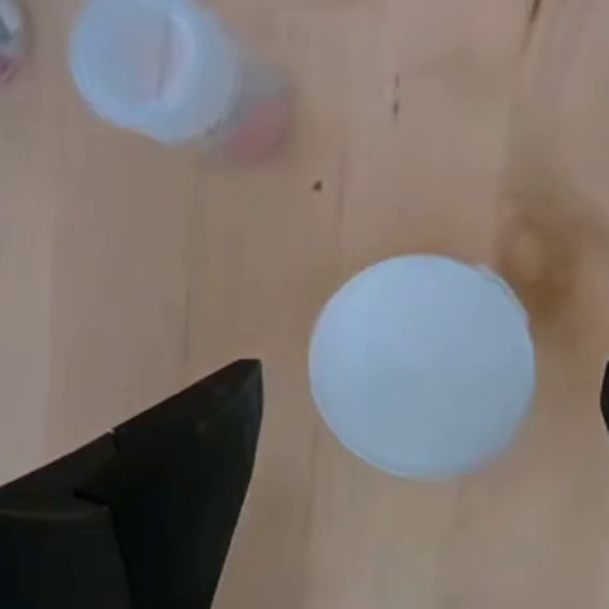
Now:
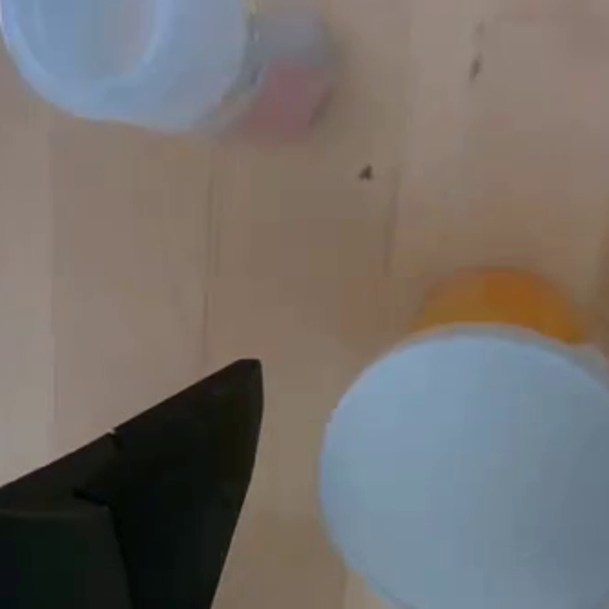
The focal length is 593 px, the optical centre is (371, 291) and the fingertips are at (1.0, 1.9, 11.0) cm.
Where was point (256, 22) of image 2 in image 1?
[242, 71]
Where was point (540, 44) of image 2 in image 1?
[440, 90]
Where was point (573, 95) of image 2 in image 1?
[465, 126]
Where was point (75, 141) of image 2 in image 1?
[83, 165]
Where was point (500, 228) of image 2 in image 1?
[419, 225]
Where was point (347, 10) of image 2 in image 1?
[300, 66]
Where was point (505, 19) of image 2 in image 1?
[412, 71]
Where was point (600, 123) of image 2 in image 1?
[486, 145]
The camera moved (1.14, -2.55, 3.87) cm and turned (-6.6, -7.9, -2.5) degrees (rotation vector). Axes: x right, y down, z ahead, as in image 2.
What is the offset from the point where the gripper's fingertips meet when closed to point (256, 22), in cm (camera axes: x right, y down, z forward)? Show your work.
In image 1: (242, 71)
Lens distortion: small
With the camera's turn undone = (242, 71) rotated by (6.6, 7.9, 2.5) degrees = (333, -9)
Parallax in x = 333 - 256 = 77 px
Pixels from centre = 333 - 371 = -38 px
Depth = (focal length * move right - pixels from centre * move ahead) / parallax = (593 * 1.14 - (-38) * 3.87) / 77 = (676.02 - (-147.06)) / 77 = 823.08 / 77 = 10.7 cm
Right of the camera = (x - centre x) * depth / focal length = (256 - 371) * 10.7 / 593 = -2.1 cm
Down from the camera = (y - centre y) * depth / focal length = (22 - 291) * 10.7 / 593 = -4.9 cm
Offset = (right, down, depth) - fingertips = (-2.1, -4.9, 10.7) - (1.0, 1.9, 11.0) = (-3.1, -6.8, -0.3) cm
Is that point where the fingertips would close? no
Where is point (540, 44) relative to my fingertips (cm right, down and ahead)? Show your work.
In image 1: (440, 90)
Lens distortion: small
With the camera's turn undone = (440, 90) rotated by (6.6, 7.9, 2.5) degrees = (541, 9)
Parallax in y = 9 - 44 = -35 px
Pixels from centre = 9 - 291 = -282 px
Depth = (focal length * move down - pixels from centre * move ahead) / parallax = (593 * (-2.55) - (-282) * 3.87) / (-35) = (-1512.15 - (-1091.34)) / (-35) = -420.81 / (-35) = 12.0 cm
Right of the camera = (x - centre x) * depth / focal length = (540 - 371) * 12.0 / 593 = 3.4 cm
Down from the camera = (y - centre y) * depth / focal length = (44 - 291) * 12.0 / 593 = -5.0 cm
Offset = (right, down, depth) - fingertips = (3.4, -5.0, 12.0) - (1.0, 1.9, 11.0) = (2.4, -6.9, 1.0) cm
Is that point where the fingertips would close? no
